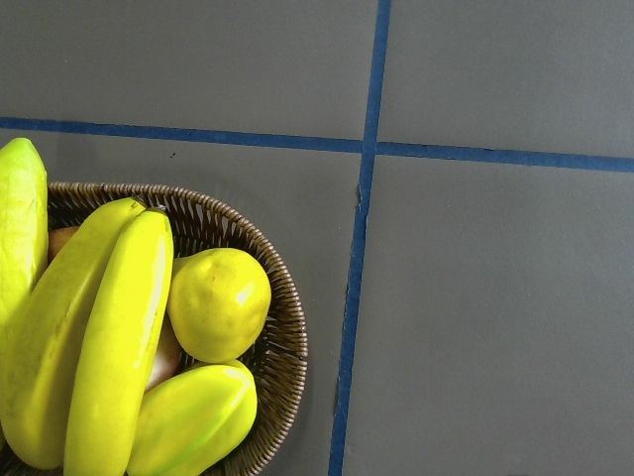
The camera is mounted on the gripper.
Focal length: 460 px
### Next, the distance between the surface at (61, 262) and the surface at (313, 143). Report lengths in centimeters. Tell me briefly.
19.5cm

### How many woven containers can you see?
There is one woven container.

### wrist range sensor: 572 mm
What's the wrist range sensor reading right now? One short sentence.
The wrist range sensor reads 572 mm.

### quick q: the surface at (433, 236) under 14cm from the cam?
No.

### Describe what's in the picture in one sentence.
A brown wicker basket of yellow and greenish fruit, including bananas, sits at the lower left on a grey surface crossed by blue lines.

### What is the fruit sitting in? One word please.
Basket

